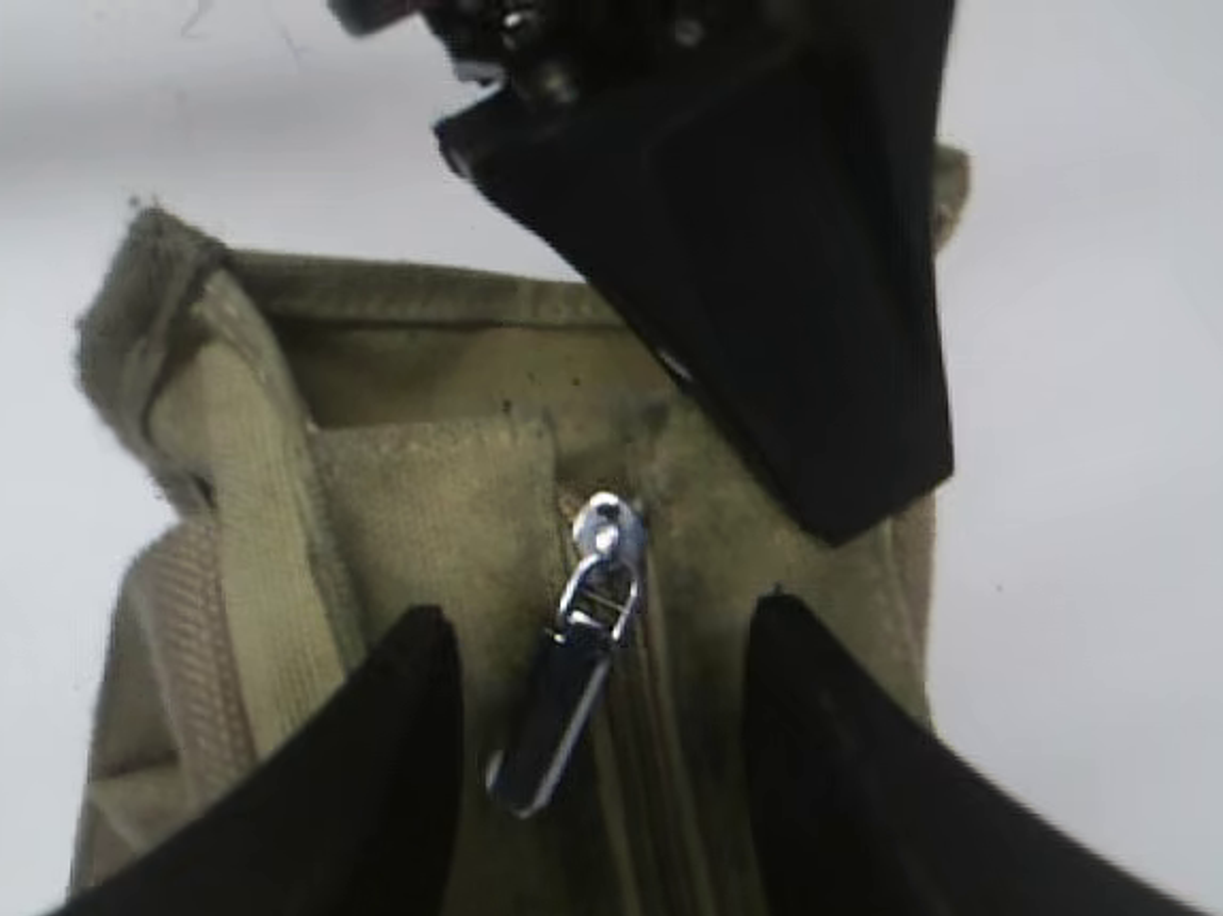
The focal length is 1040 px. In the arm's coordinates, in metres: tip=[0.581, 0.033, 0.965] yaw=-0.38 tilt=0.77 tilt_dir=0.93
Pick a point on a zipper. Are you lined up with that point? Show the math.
Zipper: pixel (644, 893)
Spot straight below the gripper: (608, 691)
Offset right in the picture ≈ 0.007 m
Offset up in the picture ≈ -0.022 m
Picture right, in the arm's axes = (cos(yaw), sin(yaw)) = (cos(-0.38), sin(-0.38)) = (0.929, -0.371)
Picture up, in the arm's axes = (-sin(yaw), cos(yaw)) = (0.371, 0.929)
Move = offset right × picture right + offset up × picture up = 0.007 × (0.929, -0.371) + (-0.022) × (0.371, 0.929) = (-0.002, -0.023) m
New position = tip + move = (0.581, 0.033) + (-0.002, -0.023) = (0.579, 0.010) m
Length of the move = √((-0.002)² + (-0.023)²) = 0.023 m
Lined up (within 0.02 m)? 0.023 ≥ 0.02, so no
